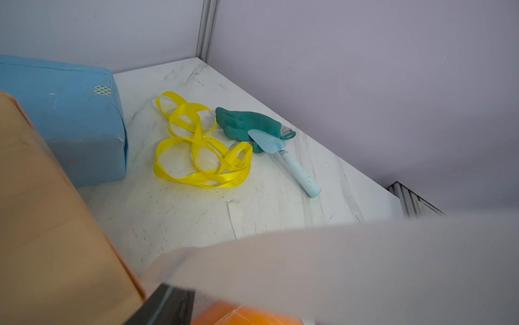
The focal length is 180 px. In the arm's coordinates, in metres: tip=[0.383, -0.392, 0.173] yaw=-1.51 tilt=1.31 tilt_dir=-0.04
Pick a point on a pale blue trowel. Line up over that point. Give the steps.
Pale blue trowel: pixel (271, 143)
Going straight down, the gripper lands at: (204, 317)
Error right in the image ≈ 0.081 m
Error up in the image ≈ 0.272 m
Image right, in the arm's axes = (cos(yaw), sin(yaw)) = (cos(-1.51), sin(-1.51)) = (0.061, -0.998)
Image up, in the arm's axes = (-sin(yaw), cos(yaw)) = (0.998, 0.061)
Move = error right * image right + error up * image up = 0.081 * (0.061, -0.998) + 0.272 * (0.998, 0.061) = (0.276, -0.064) m
Target = tip + move = (0.383, -0.392) + (0.276, -0.064) = (0.659, -0.456) m
Length of the move = sqrt(0.276^2 + (-0.064)^2) = 0.283 m
Already lined up (within 0.02 m)? 0.283 >= 0.02, so no
